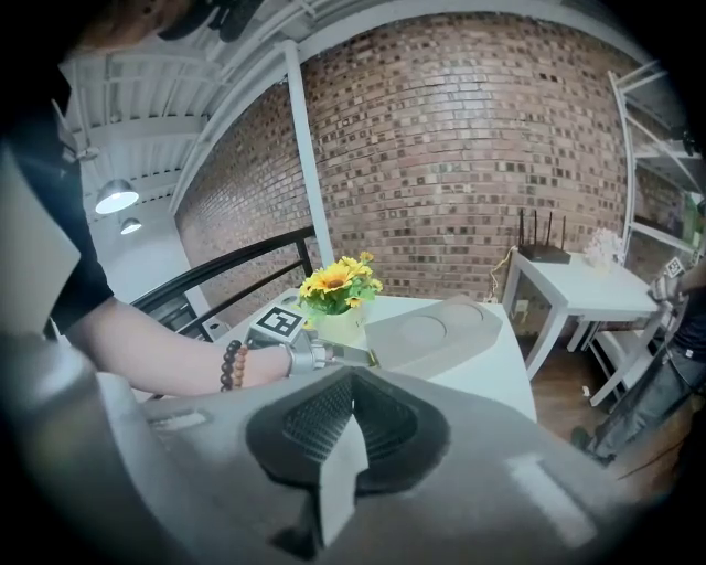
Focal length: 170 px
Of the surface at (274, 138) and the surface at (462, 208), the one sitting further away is the surface at (274, 138).
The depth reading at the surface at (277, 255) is 64 inches.
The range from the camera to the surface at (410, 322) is 12 inches.
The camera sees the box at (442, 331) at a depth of 10 inches.
